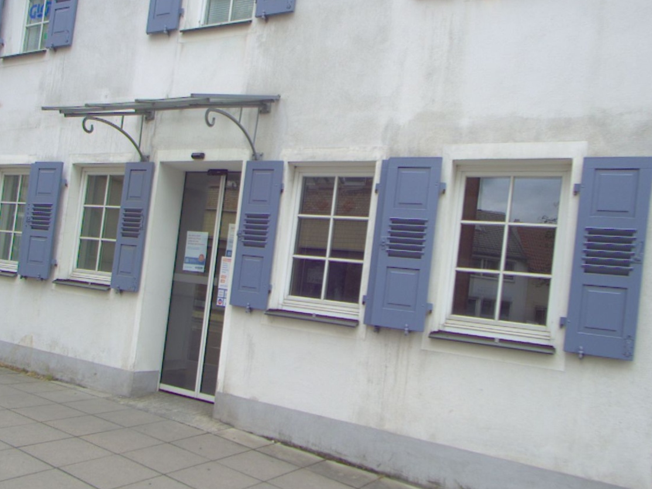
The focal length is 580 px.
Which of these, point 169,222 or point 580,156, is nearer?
point 580,156

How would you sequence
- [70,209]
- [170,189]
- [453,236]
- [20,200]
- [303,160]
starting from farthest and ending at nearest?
[20,200] > [70,209] > [170,189] > [303,160] > [453,236]

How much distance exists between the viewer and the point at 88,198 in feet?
22.4

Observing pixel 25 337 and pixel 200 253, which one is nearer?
pixel 200 253

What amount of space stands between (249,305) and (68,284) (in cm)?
249

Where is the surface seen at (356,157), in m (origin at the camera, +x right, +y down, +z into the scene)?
(0.26, -0.72, 5.10)

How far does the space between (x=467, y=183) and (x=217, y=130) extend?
2.46 metres

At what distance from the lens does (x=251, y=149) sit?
5614 mm

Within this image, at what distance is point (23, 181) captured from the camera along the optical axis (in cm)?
744

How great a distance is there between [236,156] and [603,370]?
3647 millimetres

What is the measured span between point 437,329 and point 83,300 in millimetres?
4044

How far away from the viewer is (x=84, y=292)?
6396mm

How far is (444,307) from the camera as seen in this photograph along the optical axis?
4726 millimetres

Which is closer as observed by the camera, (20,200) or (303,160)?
(303,160)

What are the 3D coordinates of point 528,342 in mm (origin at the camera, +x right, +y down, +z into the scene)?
(1516, 716, 4398)

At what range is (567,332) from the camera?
4.16 m

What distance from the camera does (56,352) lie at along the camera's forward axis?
649cm

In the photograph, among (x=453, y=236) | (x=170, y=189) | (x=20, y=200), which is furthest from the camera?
(x=20, y=200)

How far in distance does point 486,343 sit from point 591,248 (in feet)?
3.19

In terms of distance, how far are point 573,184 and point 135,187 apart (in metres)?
4.24

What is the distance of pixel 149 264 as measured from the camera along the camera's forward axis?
6.04 meters

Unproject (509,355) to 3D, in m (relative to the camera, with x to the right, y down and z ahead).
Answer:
(1.36, 0.80, 4.33)

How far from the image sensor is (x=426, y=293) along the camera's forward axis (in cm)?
455
